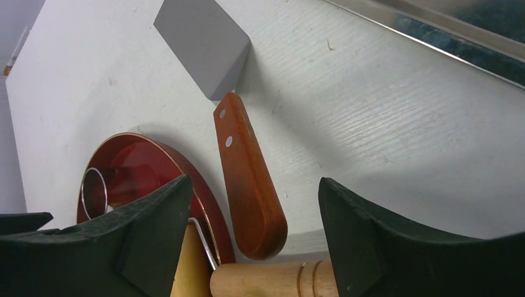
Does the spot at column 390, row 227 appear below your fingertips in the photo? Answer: yes
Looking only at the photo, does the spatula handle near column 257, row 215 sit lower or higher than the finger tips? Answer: lower
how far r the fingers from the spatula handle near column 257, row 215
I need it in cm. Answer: approx. 3.2 cm
